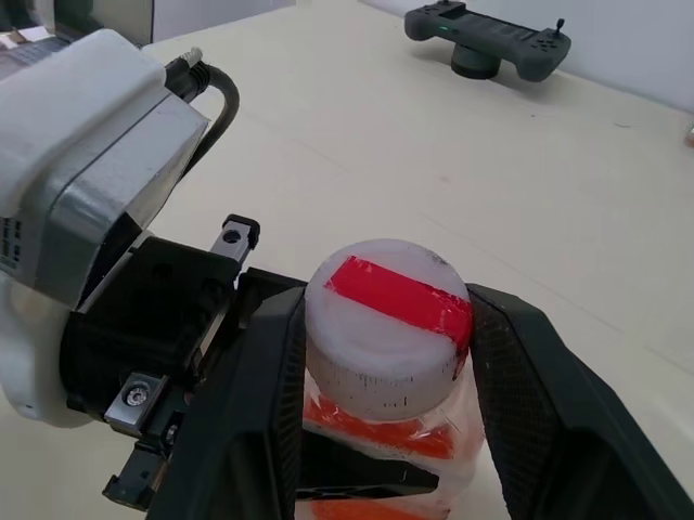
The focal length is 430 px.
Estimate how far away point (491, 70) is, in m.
0.55
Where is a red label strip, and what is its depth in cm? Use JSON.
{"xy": [413, 302], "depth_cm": 9.0}
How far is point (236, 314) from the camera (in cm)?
13.8
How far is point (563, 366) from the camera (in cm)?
6.5
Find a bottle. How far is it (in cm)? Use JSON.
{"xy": [392, 392], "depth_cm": 8.5}
